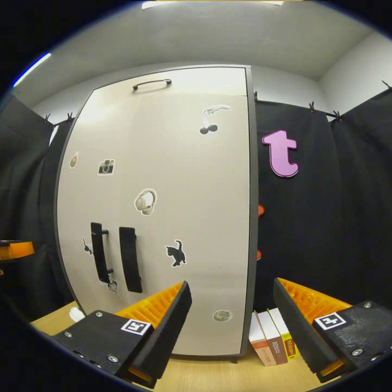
Between the point at (211, 77) and the point at (201, 239), which is nearer the lens?
A. the point at (211, 77) B. the point at (201, 239)
B
please estimate depth for the point at (255, 259)
A. 16 cm B. 8 cm C. 32 cm
C
Compare the depth of the point at (350, 230) and the point at (237, 316); which is closer to the camera?
A. the point at (350, 230) B. the point at (237, 316)
B
What's the as-the-crow-flies distance from the point at (237, 316) to the point at (164, 233)?
A. 7 cm B. 4 cm C. 14 cm D. 28 cm
D
Estimate depth: the point at (164, 233).
A. 32 cm B. 15 cm C. 133 cm D. 65 cm
A
